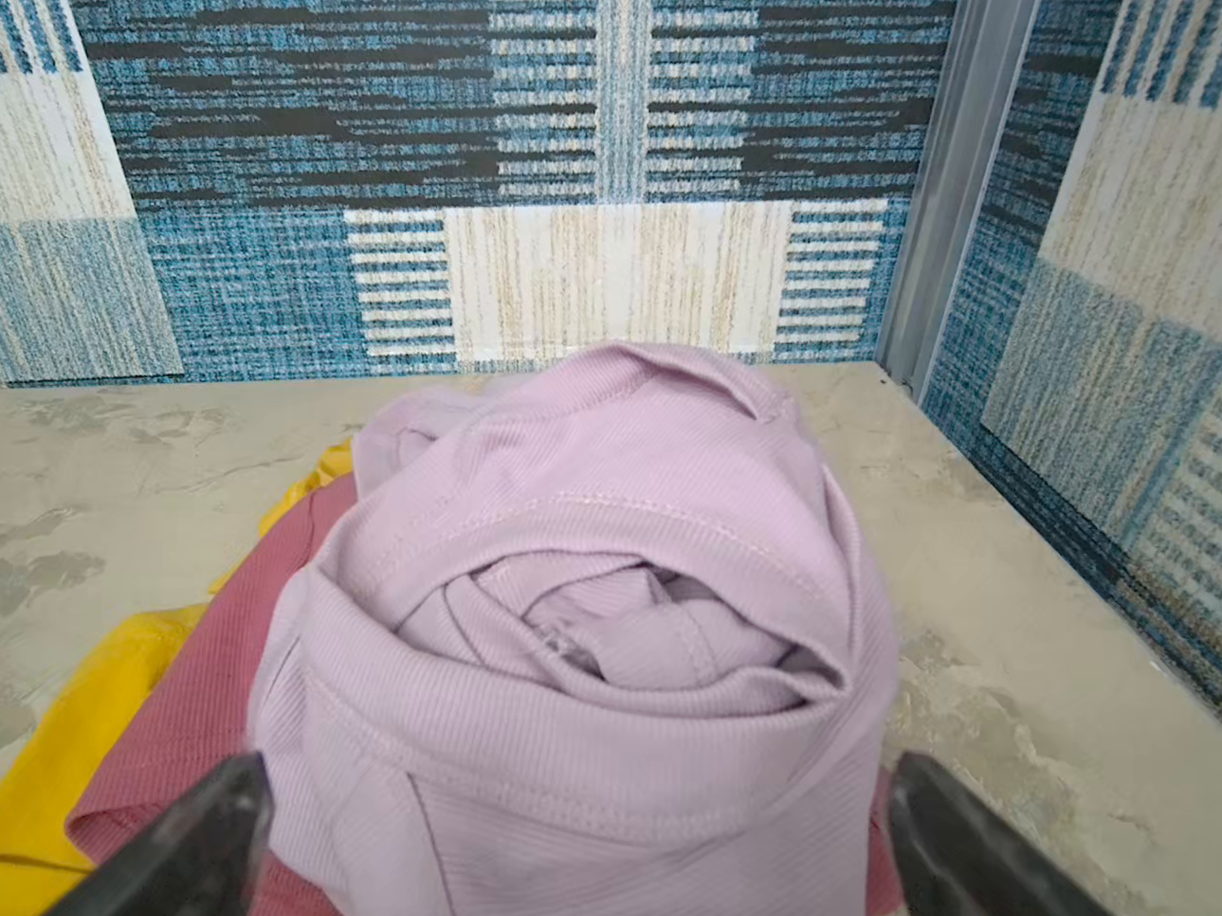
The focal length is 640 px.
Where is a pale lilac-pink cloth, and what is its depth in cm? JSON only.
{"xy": [578, 677], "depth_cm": 14.3}
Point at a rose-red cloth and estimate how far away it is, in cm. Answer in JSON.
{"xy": [186, 729], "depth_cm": 19.9}
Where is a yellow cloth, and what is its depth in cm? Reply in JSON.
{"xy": [9, 867], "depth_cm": 19.3}
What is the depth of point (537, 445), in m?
0.20
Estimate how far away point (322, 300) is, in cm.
48.1
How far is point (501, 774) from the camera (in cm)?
13.9
